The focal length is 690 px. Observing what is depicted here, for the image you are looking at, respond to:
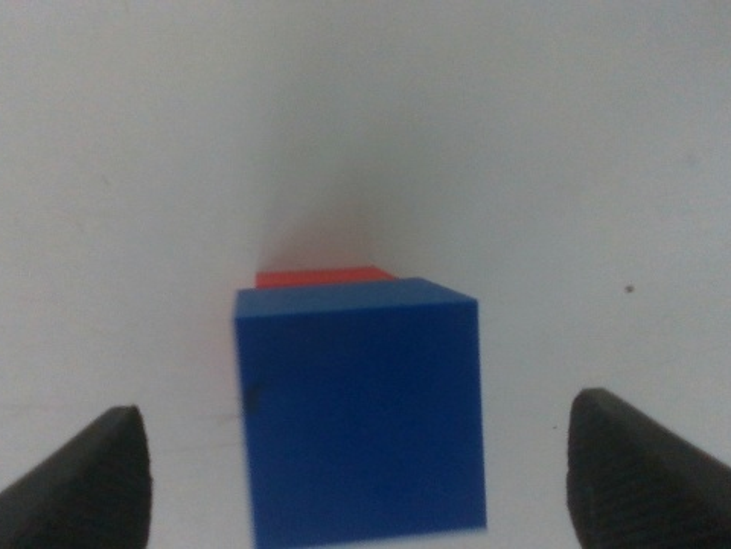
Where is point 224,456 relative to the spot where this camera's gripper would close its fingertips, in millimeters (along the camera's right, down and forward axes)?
(-54, 39, 144)

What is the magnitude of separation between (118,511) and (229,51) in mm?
189

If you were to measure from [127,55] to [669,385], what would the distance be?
248 millimetres

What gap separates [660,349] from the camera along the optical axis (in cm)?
28.8

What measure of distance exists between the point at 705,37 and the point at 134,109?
0.736 ft

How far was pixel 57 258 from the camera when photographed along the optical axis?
246 millimetres

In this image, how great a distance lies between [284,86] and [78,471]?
0.620ft

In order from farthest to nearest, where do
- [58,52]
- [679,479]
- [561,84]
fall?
[561,84] → [58,52] → [679,479]

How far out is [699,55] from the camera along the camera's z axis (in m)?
0.28

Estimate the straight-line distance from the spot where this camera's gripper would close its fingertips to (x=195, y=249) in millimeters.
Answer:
155

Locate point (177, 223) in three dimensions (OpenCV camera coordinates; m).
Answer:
(-0.069, -0.019, 0.253)

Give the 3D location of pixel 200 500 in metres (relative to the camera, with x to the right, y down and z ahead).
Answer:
(-0.063, 0.087, 0.263)

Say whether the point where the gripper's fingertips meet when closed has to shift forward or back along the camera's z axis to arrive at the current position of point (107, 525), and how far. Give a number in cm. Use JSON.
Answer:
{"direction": "back", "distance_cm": 2.1}

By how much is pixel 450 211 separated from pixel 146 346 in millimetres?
126

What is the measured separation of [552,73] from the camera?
271 millimetres

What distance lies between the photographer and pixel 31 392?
0.813ft

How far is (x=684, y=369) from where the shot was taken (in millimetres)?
291

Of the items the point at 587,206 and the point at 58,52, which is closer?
the point at 58,52

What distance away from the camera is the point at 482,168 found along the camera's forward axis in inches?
10.60

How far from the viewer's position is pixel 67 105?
242mm

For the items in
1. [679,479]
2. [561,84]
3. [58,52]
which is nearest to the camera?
[679,479]

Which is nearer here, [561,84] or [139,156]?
[139,156]

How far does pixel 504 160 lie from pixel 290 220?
87mm

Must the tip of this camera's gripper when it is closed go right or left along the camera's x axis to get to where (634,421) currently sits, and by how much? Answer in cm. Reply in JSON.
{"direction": "right", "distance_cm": 4.0}

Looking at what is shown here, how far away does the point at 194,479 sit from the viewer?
0.26 meters

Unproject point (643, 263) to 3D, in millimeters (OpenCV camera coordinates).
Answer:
(112, -5, 284)
